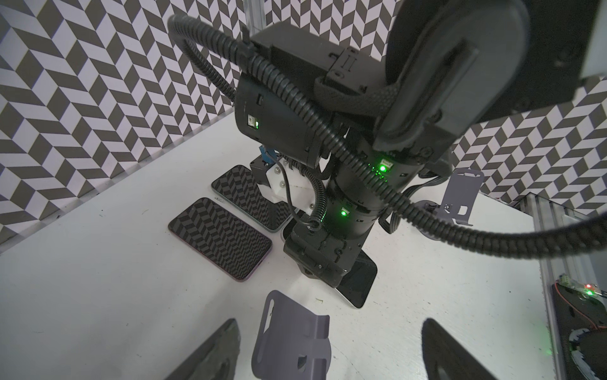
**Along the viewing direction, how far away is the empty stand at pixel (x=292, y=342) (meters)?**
Approximately 0.192 meters

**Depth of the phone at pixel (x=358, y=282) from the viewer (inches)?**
Approximately 12.2 inches

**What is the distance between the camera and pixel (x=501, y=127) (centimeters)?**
Approximately 43.6 centimeters

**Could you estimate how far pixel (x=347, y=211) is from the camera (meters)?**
Approximately 0.173 meters

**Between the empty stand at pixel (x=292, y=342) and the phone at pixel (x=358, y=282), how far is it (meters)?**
Approximately 0.142 meters

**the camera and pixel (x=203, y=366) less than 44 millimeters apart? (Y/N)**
N

